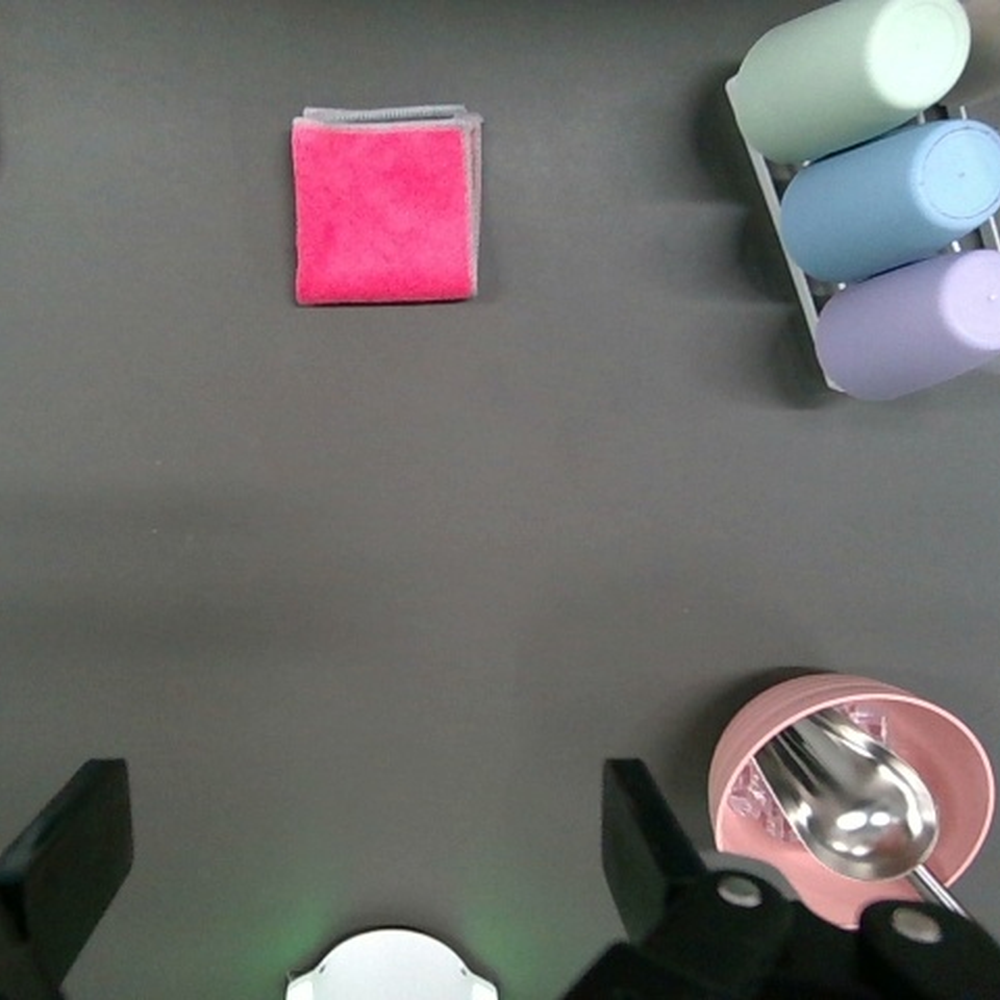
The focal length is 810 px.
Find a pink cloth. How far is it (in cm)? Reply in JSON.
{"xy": [386, 178], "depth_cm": 51.5}
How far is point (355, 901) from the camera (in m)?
0.690
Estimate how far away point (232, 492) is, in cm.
59.3
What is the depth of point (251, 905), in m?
0.692
